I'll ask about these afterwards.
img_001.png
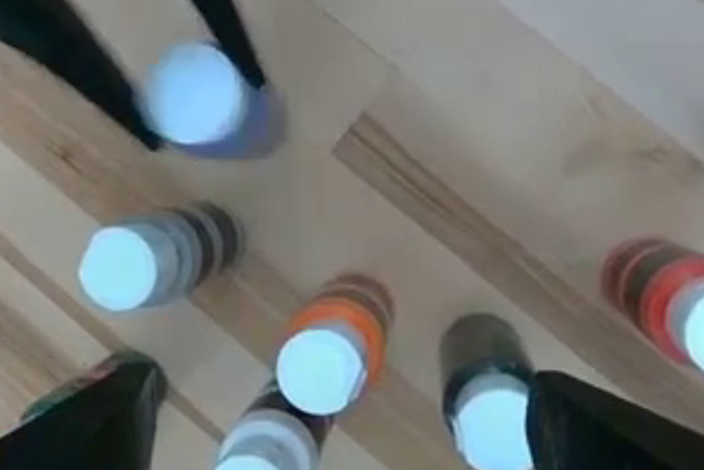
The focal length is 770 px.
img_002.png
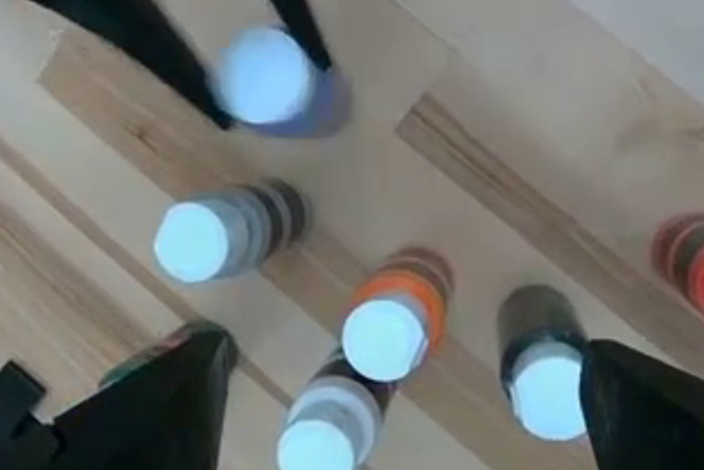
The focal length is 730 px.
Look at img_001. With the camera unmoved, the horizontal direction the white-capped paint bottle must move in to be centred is right.
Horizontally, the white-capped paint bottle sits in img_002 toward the left.
